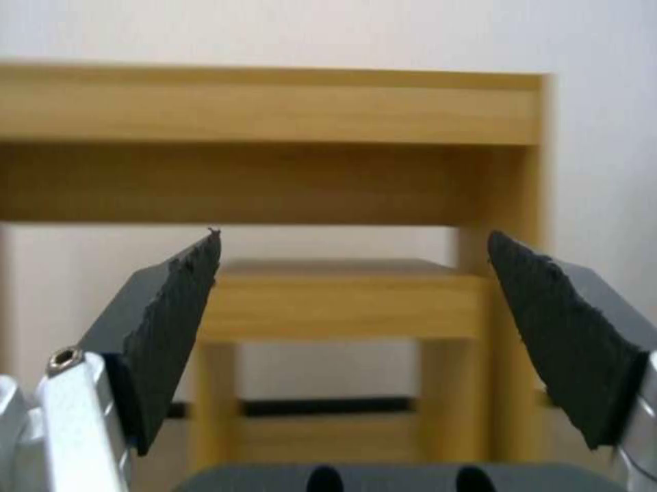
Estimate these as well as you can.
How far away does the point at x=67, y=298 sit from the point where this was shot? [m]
1.22
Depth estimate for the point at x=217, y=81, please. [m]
0.56
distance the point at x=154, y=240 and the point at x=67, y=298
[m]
0.36
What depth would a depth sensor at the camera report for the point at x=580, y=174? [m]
1.30
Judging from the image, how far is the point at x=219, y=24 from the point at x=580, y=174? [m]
1.46
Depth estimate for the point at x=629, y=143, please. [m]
1.31
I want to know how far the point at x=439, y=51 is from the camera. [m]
1.27
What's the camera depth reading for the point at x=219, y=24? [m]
1.22
